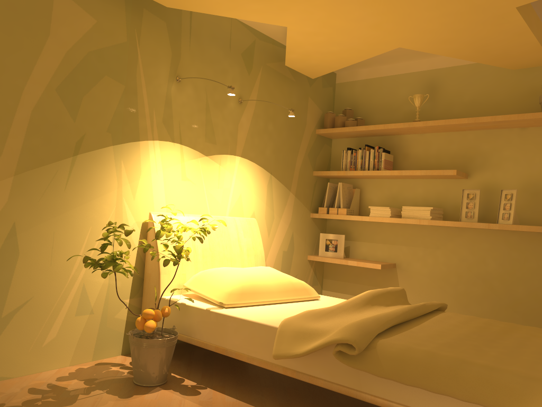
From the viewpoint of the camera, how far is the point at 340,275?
4.55 m

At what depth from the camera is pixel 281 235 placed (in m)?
4.12

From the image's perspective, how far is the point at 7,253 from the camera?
2.36 meters

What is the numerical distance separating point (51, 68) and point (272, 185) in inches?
78.4

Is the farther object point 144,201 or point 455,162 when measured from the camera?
point 455,162

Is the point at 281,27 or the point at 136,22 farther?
the point at 281,27

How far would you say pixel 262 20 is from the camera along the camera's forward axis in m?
2.98

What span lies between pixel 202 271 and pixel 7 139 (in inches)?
51.9

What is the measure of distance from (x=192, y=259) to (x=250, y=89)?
147 cm

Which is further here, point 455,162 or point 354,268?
point 354,268

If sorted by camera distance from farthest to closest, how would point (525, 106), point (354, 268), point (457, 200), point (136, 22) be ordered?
point (354, 268) > point (457, 200) > point (525, 106) > point (136, 22)

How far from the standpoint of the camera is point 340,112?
467cm

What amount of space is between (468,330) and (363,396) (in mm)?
679

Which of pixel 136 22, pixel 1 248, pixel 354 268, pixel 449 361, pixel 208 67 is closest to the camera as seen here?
pixel 449 361

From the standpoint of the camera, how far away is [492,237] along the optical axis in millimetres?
3723

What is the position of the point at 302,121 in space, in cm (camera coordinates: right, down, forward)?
(29, -75, 430)

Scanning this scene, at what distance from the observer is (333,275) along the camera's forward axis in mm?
4600

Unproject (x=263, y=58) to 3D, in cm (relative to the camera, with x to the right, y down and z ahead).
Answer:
(-6, -119, 384)

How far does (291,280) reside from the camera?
9.98ft

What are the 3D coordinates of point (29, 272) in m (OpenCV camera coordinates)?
(-1.26, 0.36, 2.44)

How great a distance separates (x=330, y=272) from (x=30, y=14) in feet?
10.9

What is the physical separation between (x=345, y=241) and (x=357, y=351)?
2.72m

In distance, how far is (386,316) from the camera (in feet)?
7.13
